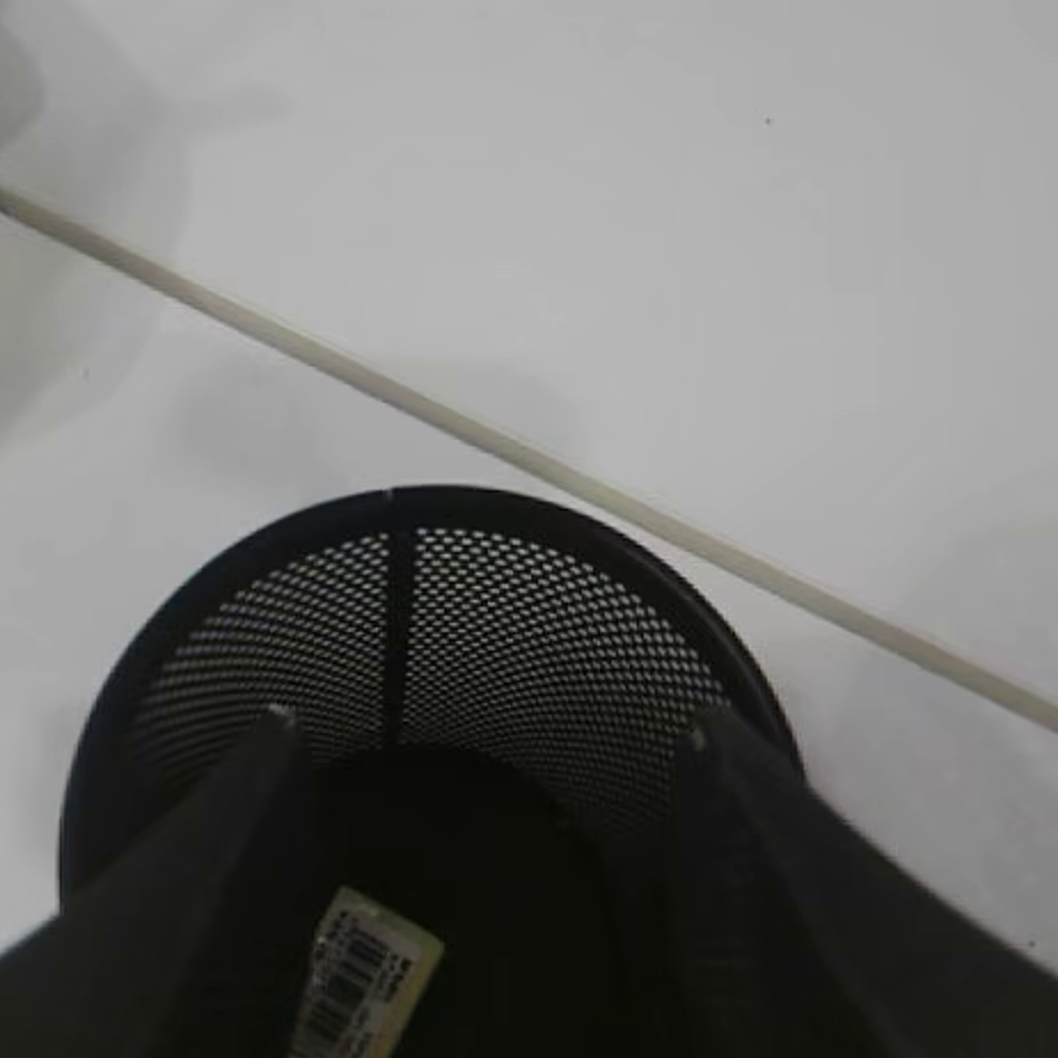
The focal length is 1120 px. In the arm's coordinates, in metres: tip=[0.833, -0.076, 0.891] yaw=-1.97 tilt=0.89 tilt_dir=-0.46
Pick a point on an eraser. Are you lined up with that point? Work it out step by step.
Eraser: pixel (353, 1017)
Going straight down, the gripper lands at: (436, 885)
Gap right in the picture ≈ -0.014 m
Gap up in the picture ≈ -0.022 m
Picture right, in the arm's axes = (cos(yaw), sin(yaw)) = (cos(-1.97), sin(-1.97)) = (-0.389, -0.921)
Picture up, in the arm's axes = (-sin(yaw), cos(yaw)) = (0.921, -0.389)
Move = gap right · picture right + gap up · picture up = -0.014 · (-0.389, -0.921) + (-0.022) · (0.921, -0.389) = (-0.015, 0.021) m
Goal = tip + move = (0.833, -0.076) + (-0.015, 0.021) = (0.818, -0.055) m
Length of the move = √((-0.015)² + 0.021²) = 0.026 m
Lined up (within 0.02 m)? 0.026 ≥ 0.02, so no
